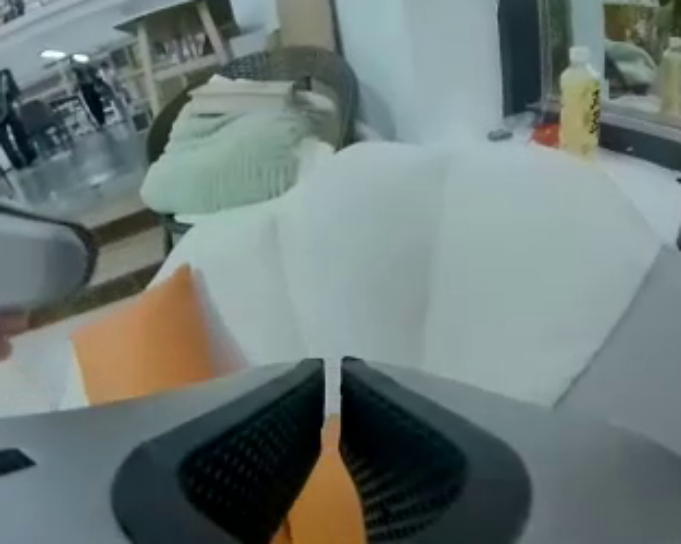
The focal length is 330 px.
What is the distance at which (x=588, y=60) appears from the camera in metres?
0.35

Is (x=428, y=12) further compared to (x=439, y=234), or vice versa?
(x=428, y=12)

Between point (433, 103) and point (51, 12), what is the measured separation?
741.9 centimetres

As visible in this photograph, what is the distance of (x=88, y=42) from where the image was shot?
4065 mm

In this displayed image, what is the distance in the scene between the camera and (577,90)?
14.73 inches

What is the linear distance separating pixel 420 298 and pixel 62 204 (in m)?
1.99

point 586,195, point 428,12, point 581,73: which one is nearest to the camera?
point 586,195

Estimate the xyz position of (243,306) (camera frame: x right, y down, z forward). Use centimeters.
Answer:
(-13.0, 5.0, 44.1)

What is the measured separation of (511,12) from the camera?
1.730 feet

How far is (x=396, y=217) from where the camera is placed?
38.4 centimetres

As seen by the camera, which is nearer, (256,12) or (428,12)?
(428,12)

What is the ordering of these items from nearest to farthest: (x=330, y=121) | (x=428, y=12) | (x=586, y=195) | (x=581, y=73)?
(x=586, y=195), (x=581, y=73), (x=428, y=12), (x=330, y=121)

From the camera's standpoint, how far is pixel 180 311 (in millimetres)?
385

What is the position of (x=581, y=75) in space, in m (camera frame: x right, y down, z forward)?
(0.357, -0.264, 0.360)

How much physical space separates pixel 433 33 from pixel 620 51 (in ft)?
1.82

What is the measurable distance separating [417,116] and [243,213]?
39.9 centimetres

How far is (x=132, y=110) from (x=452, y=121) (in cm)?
318.2

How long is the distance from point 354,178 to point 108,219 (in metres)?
1.33

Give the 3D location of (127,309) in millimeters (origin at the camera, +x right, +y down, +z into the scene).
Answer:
(-265, 56, 377)

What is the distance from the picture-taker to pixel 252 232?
0.46 m

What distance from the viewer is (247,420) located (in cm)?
7.7

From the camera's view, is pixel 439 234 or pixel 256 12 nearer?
pixel 439 234

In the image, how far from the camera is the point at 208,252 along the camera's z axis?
458 mm
